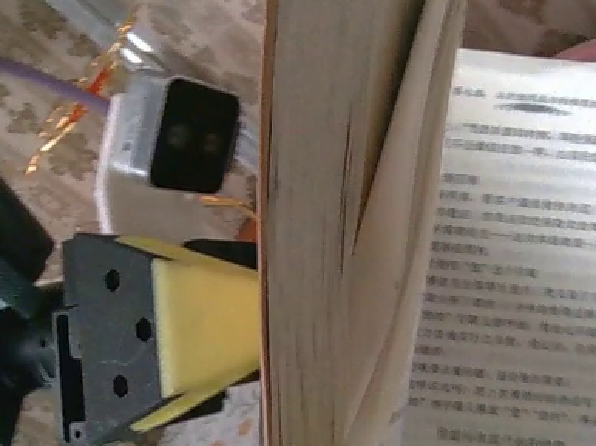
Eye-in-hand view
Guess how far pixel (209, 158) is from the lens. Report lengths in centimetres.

roughly 24.2 centimetres

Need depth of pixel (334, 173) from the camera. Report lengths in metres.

roughly 0.071 metres

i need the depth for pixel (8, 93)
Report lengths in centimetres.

roughly 78.6 centimetres

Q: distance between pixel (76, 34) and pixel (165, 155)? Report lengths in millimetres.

roughly 710 millimetres

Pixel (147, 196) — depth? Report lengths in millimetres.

roughly 237 millimetres

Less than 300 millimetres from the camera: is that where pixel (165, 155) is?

yes

